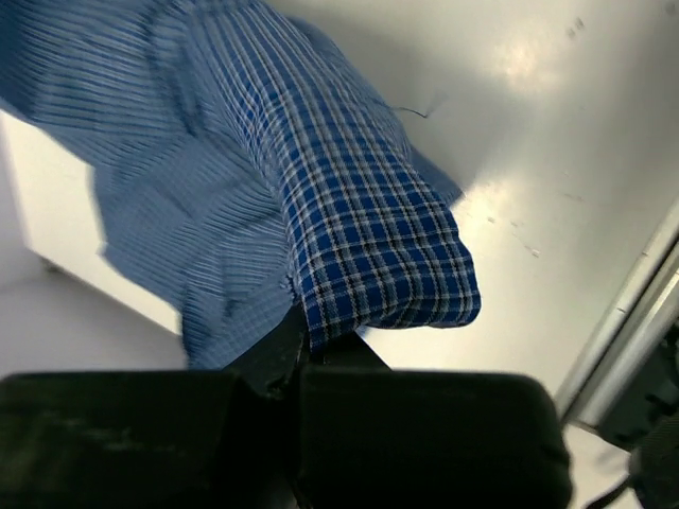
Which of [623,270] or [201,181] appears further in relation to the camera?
[201,181]

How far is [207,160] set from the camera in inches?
14.52

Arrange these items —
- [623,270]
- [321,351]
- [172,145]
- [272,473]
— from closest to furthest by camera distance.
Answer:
[272,473] → [321,351] → [623,270] → [172,145]

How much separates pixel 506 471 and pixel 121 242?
0.516 meters

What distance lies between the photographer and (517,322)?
0.984 feet

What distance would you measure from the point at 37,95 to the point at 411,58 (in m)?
0.300

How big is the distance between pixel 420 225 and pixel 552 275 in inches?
7.38

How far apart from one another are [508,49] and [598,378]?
0.225 metres

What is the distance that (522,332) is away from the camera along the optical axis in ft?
0.987

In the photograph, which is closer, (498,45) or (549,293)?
(498,45)

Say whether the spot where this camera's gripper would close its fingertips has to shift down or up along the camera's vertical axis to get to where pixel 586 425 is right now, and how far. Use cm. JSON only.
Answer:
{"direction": "down", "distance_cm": 10.5}

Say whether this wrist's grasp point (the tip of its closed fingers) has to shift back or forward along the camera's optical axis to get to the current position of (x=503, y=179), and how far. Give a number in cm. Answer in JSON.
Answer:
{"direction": "forward", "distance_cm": 11.6}

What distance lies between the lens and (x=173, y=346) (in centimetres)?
52.1

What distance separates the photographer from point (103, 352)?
0.541m

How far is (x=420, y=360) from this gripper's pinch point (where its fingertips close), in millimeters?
226

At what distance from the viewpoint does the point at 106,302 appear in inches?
22.12

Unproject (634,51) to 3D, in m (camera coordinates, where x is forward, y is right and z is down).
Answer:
(0.212, 0.152, -0.106)

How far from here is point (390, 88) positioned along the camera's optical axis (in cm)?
27.3

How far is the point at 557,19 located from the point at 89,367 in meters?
0.588

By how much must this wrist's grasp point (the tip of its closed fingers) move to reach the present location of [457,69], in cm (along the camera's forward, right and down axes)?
(10.2, 7.8, -13.1)

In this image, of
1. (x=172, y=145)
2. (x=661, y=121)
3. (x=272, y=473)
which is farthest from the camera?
(x=172, y=145)

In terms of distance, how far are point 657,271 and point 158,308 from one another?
479mm

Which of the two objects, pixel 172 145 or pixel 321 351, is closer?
pixel 321 351

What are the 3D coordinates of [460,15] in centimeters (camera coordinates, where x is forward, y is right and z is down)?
(23.9, 7.0, -14.1)

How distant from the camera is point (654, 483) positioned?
0.549 feet

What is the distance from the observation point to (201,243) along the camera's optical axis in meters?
0.415

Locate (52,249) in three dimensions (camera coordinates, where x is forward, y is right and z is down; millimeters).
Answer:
(555, -387, -12)
